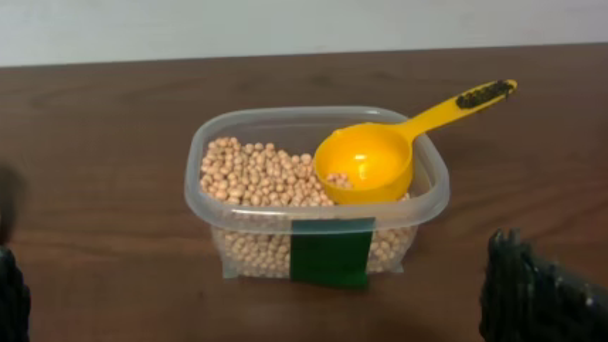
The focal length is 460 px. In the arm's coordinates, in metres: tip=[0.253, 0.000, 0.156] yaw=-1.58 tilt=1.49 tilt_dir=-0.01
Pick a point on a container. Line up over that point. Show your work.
Container: pixel (255, 230)
Spot straight below the gripper: below the picture
Gap right in the picture ≈ 0.002 m
Gap up in the picture ≈ 0.126 m
Picture right, in the arm's axes = (cos(yaw), sin(yaw)) = (cos(-1.58), sin(-1.58)) = (-0.009, -1.000)
Picture up, in the arm's axes = (-sin(yaw), cos(yaw)) = (1.000, -0.009)
Move = gap right · picture right + gap up · picture up = 0.002 · (-0.009, -1.000) + 0.126 · (1.000, -0.009) = (0.126, -0.003) m
Goal = tip + move = (0.253, 0.000) + (0.126, -0.003) = (0.379, -0.003) m
Distance to move = √(0.126² + (-0.003)²) = 0.126 m
Lined up before the move (within 0.02 m)? 0.126 ≥ 0.02, so no
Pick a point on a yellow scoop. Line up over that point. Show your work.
Yellow scoop: pixel (366, 151)
Spot straight below the gripper: below the picture
Gap right in the picture ≈ 0.081 m
Gap up in the picture ≈ 0.208 m
Picture right, in the arm's axes = (cos(yaw), sin(yaw)) = (cos(-1.58), sin(-1.58)) = (-0.009, -1.000)
Picture up, in the arm's axes = (-sin(yaw), cos(yaw)) = (1.000, -0.009)
Move = gap right · picture right + gap up · picture up = 0.081 · (-0.009, -1.000) + 0.208 · (1.000, -0.009) = (0.207, -0.083) m
Goal = tip + move = (0.253, 0.000) + (0.207, -0.083) = (0.460, -0.083) m
Distance to move = √(0.207² + (-0.083)²) = 0.223 m
Lined up before the move (within 0.02 m)? 0.223 ≥ 0.02, so no
